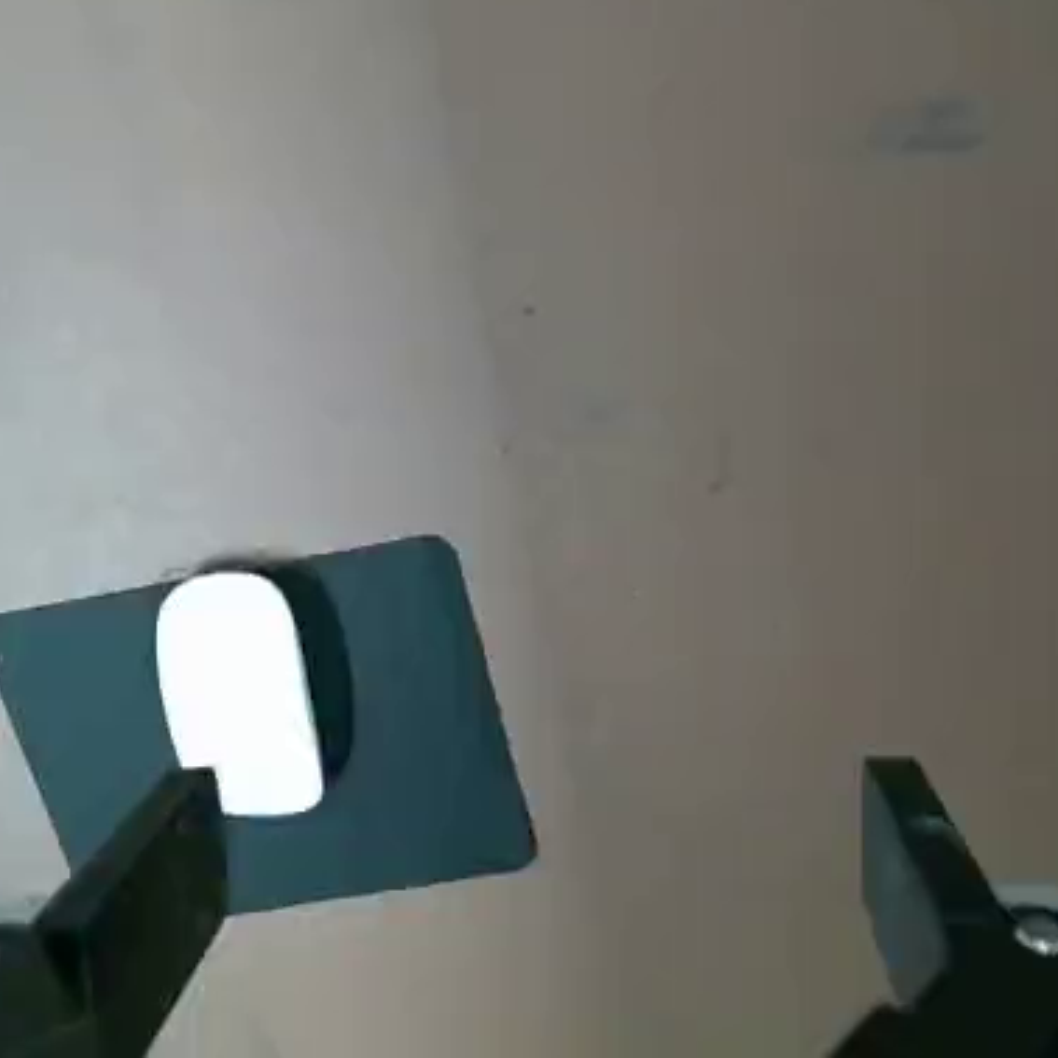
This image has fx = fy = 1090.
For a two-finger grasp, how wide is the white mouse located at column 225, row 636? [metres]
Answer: It's about 0.059 metres across.
